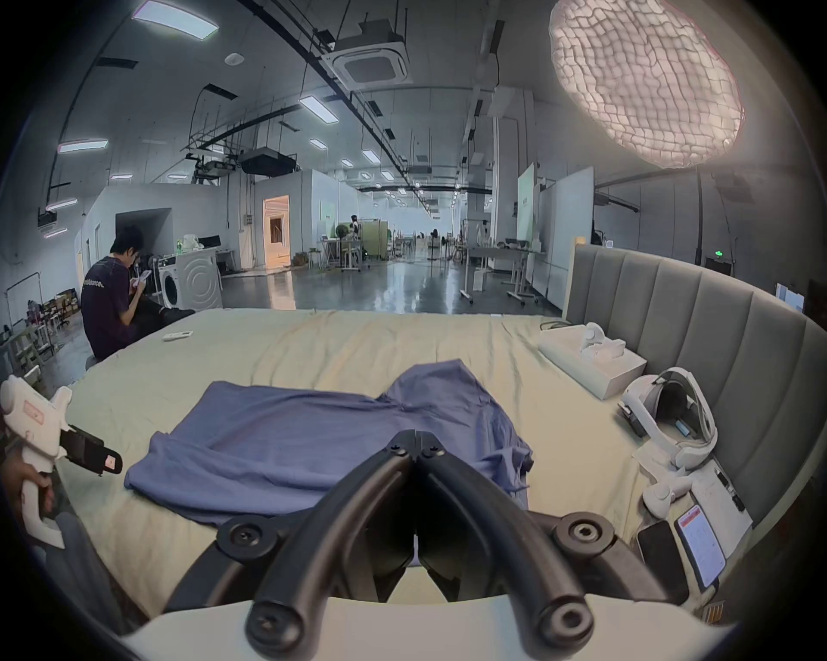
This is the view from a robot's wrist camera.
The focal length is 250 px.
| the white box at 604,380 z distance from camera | 451 mm. |
